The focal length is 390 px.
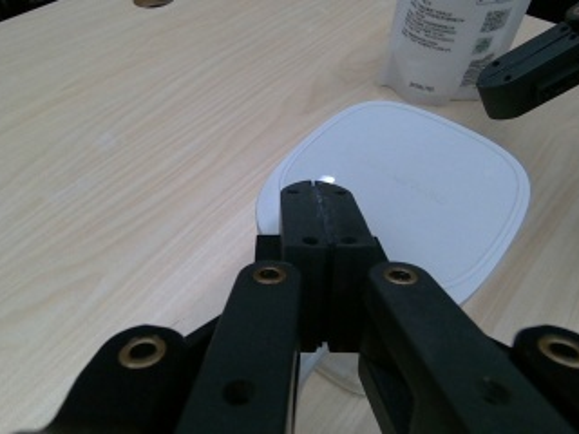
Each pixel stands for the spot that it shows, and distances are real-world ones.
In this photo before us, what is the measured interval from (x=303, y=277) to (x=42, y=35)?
467 mm

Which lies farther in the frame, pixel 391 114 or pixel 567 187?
pixel 567 187

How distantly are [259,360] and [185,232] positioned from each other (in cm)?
21.2

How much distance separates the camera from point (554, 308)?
22.7cm

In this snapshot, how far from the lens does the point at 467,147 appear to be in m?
0.129

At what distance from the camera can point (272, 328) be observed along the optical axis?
2.44 inches

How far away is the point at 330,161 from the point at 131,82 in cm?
29.9

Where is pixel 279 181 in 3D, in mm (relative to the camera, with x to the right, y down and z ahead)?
(-3, -11, 122)

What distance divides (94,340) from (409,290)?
0.199 metres

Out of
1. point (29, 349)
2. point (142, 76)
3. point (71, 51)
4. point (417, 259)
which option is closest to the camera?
point (417, 259)

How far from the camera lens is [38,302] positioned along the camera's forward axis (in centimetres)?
22.6

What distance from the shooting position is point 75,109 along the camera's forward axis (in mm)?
336

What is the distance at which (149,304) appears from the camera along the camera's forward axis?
0.226 m

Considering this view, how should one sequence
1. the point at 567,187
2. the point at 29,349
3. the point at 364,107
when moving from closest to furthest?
the point at 364,107 → the point at 29,349 → the point at 567,187

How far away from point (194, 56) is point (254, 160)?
0.522 feet

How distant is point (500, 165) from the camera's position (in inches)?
4.75

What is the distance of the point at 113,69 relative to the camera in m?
0.373

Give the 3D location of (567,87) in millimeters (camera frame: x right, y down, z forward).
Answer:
(120, -56, 169)

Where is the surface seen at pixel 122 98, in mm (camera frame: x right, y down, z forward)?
(-147, -104, 344)

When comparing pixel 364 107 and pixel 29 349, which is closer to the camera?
pixel 364 107

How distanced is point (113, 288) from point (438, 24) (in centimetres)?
28.5

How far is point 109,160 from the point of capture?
0.297 m

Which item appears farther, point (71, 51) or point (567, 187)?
point (71, 51)
